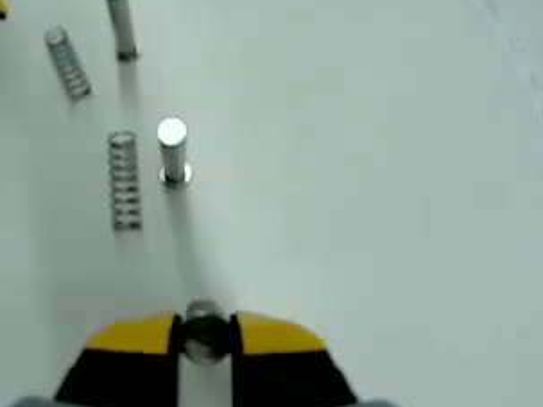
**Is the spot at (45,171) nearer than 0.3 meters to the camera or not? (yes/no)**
Yes

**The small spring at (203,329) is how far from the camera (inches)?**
4.7 inches.

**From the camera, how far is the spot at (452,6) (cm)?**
It's 28.8 centimeters away.

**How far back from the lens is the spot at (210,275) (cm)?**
Depth: 19.1 centimeters.

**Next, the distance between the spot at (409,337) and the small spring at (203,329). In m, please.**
~0.141 meters

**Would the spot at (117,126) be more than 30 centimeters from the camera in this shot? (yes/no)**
No

